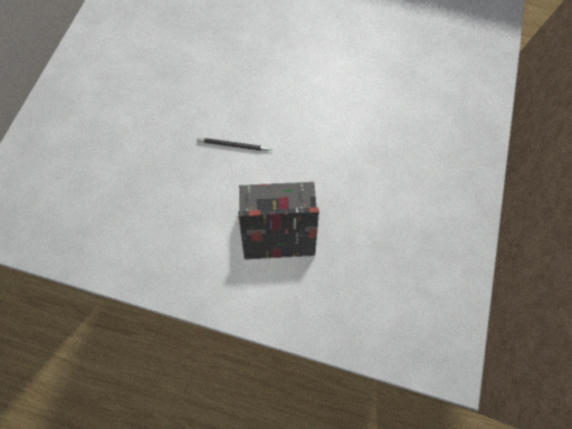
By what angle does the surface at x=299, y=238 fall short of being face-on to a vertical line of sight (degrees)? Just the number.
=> 64
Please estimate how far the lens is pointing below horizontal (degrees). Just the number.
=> 72
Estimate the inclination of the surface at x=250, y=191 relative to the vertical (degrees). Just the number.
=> 90
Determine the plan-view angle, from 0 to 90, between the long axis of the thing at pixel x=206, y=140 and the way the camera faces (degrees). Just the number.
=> 87
